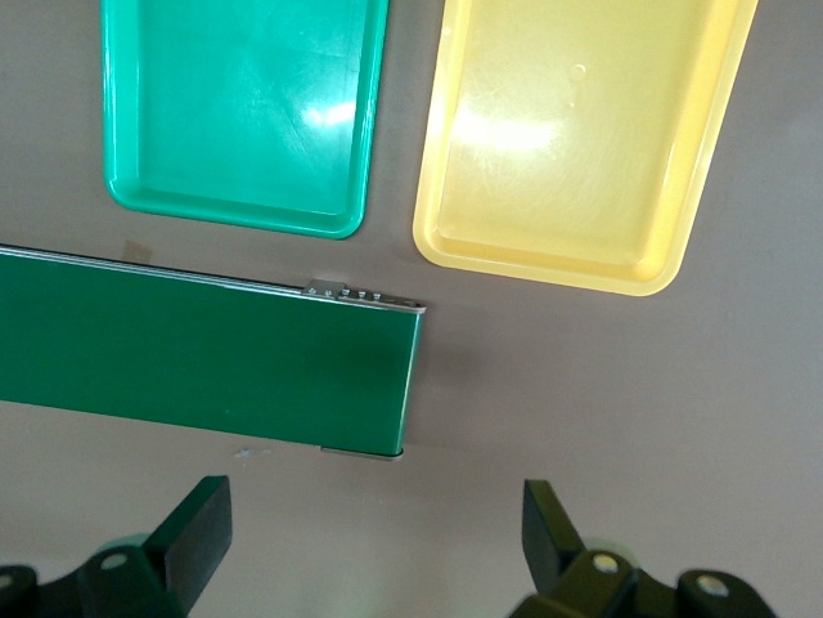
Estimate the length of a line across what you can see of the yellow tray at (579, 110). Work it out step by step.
True size ≈ 26.3 cm
Edges: (431, 108), (712, 150)
Size in pixels = √((712 − 431)² + (150 − 108)²) = 284 px
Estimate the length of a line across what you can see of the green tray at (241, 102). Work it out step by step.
True size ≈ 25.4 cm
Edges: (103, 119), (373, 119)
Size in pixels = 373 − 103 = 270 px
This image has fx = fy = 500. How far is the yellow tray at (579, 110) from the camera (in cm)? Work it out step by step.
Depth = focal length × true size / size in pixels = 500 × 26.3 / 284 = 46.3 cm
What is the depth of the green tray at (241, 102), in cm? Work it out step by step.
Depth = focal length × true size / size in pixels = 500 × 25.4 / 270 = 47.0 cm
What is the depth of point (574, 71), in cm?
46.3
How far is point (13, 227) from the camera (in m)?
0.516
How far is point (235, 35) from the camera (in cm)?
46.2
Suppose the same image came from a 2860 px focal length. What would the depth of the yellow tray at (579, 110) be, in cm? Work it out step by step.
Depth = focal length × true size / size in pixels = 2860 × 26.3 / 284 = 264.9 cm
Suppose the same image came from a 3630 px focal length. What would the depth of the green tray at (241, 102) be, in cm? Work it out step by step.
Depth = focal length × true size / size in pixels = 3630 × 25.4 / 270 = 341.5 cm
